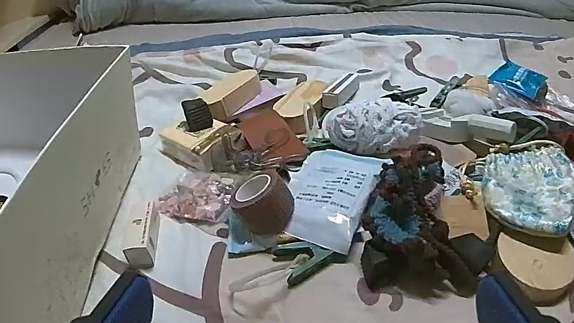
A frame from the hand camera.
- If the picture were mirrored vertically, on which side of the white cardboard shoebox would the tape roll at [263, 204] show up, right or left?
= right
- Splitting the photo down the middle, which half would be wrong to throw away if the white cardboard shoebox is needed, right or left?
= left
